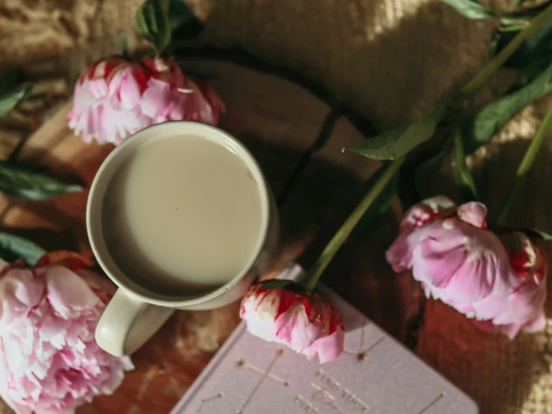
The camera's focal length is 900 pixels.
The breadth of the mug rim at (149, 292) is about 3.4 inches.
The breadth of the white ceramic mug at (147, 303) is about 3.5 inches.
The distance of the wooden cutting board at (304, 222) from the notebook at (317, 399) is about 3.8 inches.
